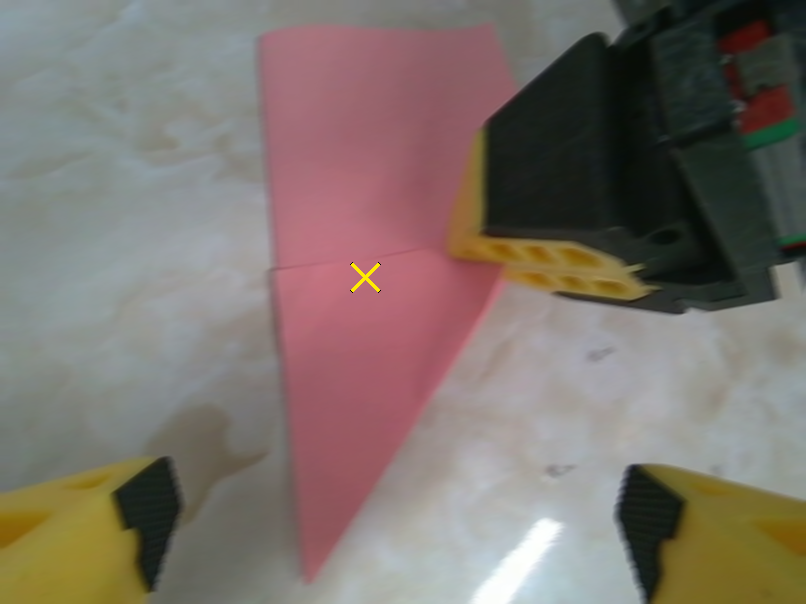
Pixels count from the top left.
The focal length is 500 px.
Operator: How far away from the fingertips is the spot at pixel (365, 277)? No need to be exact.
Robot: 10 centimeters
